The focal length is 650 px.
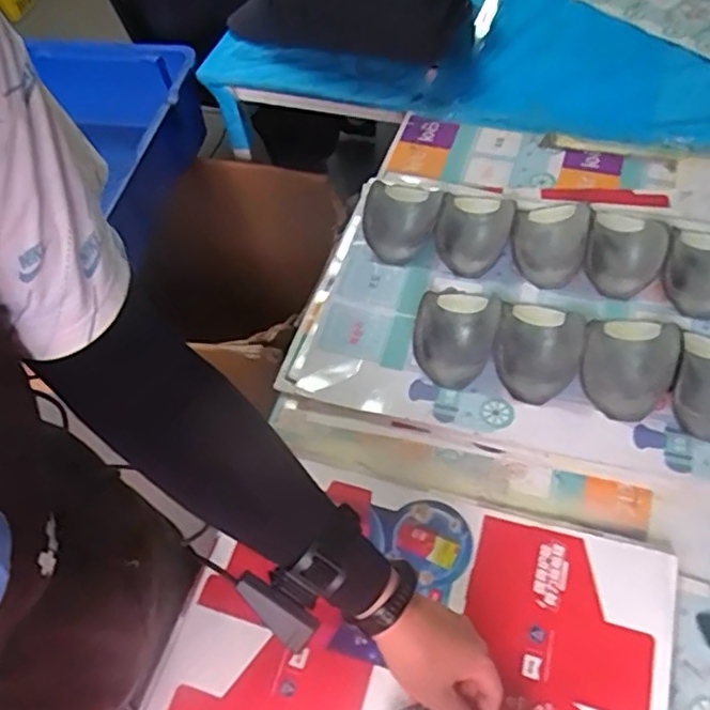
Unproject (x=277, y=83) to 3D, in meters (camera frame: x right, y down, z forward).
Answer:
(-0.152, -0.531, 1.267)

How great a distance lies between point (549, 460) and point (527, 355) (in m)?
0.136

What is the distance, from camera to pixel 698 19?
1214 mm

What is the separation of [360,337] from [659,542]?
420 millimetres

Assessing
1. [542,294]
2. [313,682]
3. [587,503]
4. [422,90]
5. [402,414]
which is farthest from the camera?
[422,90]

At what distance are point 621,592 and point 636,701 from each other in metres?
0.096

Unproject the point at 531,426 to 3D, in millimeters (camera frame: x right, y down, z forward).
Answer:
(209, 84, 764)

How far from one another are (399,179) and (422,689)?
746 mm

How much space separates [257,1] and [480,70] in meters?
0.455

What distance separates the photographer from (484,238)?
922 mm

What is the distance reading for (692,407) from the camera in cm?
74.6

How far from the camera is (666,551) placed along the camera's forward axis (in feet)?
2.169

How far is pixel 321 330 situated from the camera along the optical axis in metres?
0.872

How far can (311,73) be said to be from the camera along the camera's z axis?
124.1 centimetres

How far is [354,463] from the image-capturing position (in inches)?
29.98

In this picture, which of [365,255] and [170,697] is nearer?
[170,697]

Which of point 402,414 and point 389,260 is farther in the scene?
point 389,260

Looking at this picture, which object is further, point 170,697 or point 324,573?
point 170,697

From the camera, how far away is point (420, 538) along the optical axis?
2.290ft

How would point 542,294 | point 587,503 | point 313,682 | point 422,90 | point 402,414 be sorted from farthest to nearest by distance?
point 422,90, point 542,294, point 402,414, point 587,503, point 313,682

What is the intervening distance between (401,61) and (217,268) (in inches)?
24.20

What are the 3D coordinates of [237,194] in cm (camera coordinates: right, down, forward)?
(-26.1, -35.9, 144.3)

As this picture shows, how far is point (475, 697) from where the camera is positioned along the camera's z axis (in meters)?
0.552
